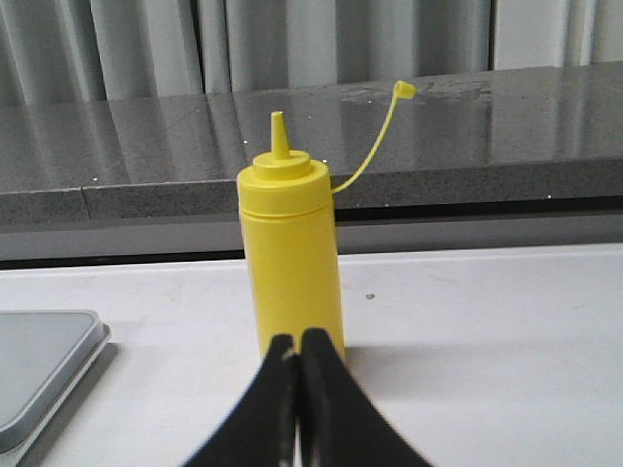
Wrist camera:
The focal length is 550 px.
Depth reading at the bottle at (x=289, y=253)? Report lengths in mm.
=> Looks like 343 mm.
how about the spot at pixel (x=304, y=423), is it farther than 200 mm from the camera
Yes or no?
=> no
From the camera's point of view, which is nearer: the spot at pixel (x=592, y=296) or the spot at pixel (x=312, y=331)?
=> The closer one is the spot at pixel (x=312, y=331).
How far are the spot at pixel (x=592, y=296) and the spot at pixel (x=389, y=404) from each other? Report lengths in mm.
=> Roughly 227 mm.
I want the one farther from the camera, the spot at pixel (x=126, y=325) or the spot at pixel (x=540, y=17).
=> I think the spot at pixel (x=540, y=17).
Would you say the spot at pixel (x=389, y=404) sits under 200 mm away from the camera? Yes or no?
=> no
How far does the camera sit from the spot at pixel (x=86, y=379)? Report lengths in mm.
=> I'd estimate 438 mm.
